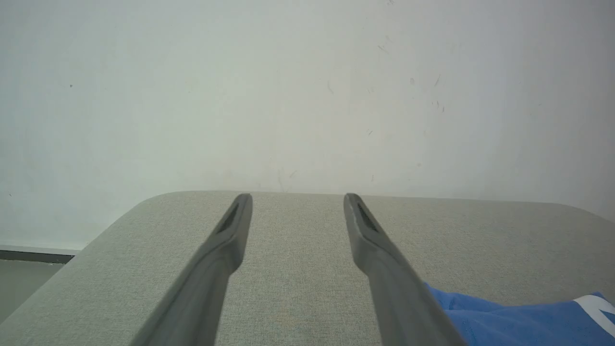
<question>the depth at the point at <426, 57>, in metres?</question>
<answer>It's about 0.581 m away.</answer>
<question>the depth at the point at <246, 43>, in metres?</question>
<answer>It's about 0.569 m away.</answer>
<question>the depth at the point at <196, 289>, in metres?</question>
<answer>It's about 0.065 m away.</answer>
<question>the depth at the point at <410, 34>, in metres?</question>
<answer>It's about 0.561 m away.</answer>
